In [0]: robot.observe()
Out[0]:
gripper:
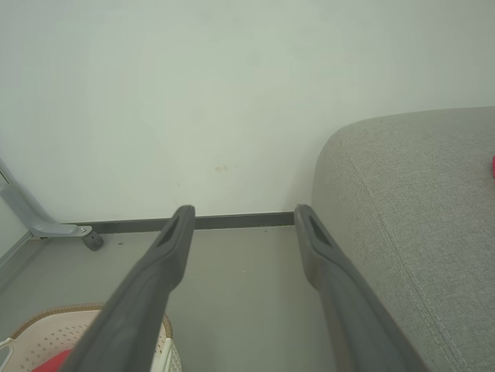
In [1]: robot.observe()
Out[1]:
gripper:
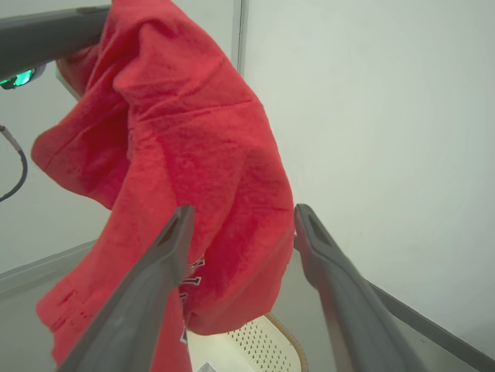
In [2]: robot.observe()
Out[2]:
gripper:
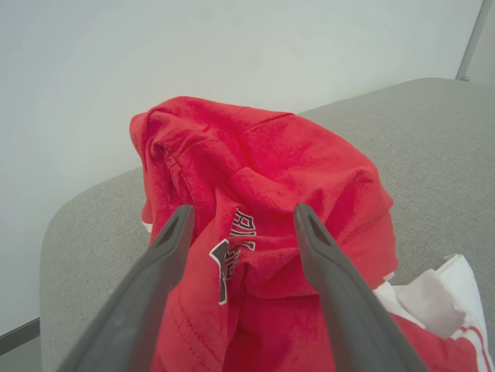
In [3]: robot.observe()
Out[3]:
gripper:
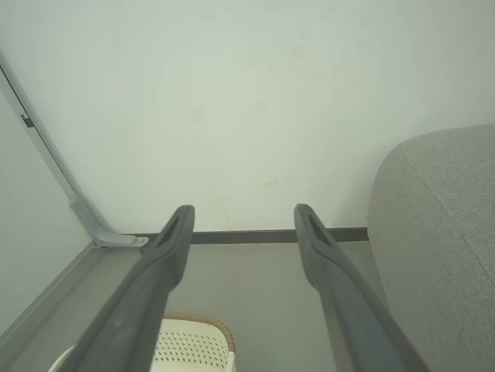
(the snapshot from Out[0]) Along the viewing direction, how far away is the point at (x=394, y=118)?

443 mm

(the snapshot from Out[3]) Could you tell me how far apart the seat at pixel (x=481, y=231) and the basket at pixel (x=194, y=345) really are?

499 mm

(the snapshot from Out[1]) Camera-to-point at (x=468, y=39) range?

408 mm

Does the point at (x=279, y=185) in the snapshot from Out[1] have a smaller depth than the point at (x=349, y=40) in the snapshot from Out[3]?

yes

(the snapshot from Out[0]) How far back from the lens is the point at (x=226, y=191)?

695 mm

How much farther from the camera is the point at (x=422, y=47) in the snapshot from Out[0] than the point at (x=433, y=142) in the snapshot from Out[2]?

125 mm

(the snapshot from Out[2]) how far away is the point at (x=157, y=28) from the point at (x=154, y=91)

88 mm

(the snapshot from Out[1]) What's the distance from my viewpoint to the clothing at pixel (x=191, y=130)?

125 mm

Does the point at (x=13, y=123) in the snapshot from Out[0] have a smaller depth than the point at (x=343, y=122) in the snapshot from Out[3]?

no

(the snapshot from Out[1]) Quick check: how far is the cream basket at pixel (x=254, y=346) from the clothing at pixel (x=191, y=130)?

502 mm

